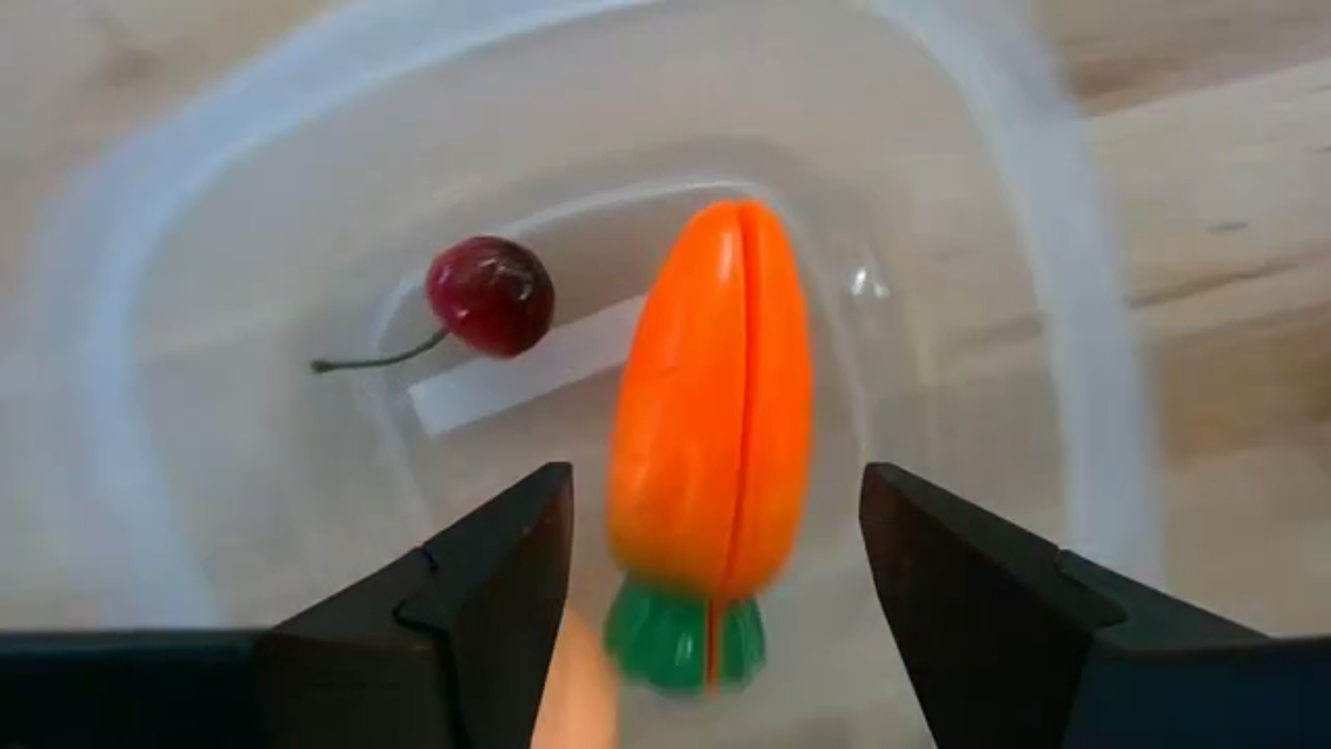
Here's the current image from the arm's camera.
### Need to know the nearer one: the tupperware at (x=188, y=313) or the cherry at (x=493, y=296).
The cherry

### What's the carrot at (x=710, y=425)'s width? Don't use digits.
Thirty-two millimetres

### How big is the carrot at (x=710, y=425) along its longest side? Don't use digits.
Eighty-five millimetres

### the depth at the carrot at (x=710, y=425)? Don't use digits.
One hundred six millimetres

